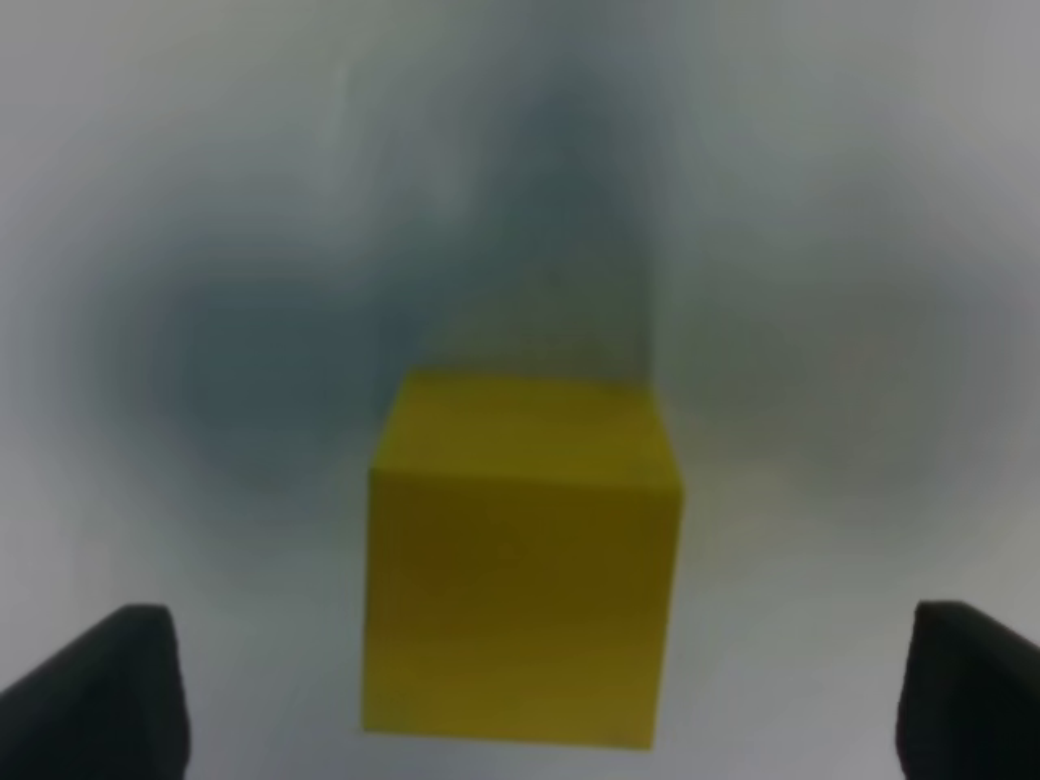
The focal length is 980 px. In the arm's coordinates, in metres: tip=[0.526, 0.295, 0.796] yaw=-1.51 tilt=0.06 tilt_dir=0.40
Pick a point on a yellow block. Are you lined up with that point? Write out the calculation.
Yellow block: pixel (525, 496)
Where the gripper would land: (555, 626)
Error right in the image ≈ -0.004 m
Error up in the image ≈ 0.017 m
Image right, in the arm's axes = (cos(yaw), sin(yaw)) = (cos(-1.51), sin(-1.51)) = (0.061, -0.998)
Image up, in the arm's axes = (-sin(yaw), cos(yaw)) = (0.998, 0.061)
Move = error right × image right + error up × image up = -0.004 × (0.061, -0.998) + 0.017 × (0.998, 0.061) = (0.017, 0.005) m
Goal = tip + move = (0.526, 0.295) + (0.017, 0.005) = (0.543, 0.300) m
Distance to move = √(0.017² + 0.005²) = 0.018 m
Lined up (within 0.02 m)? 0.018 < 0.02, so yes
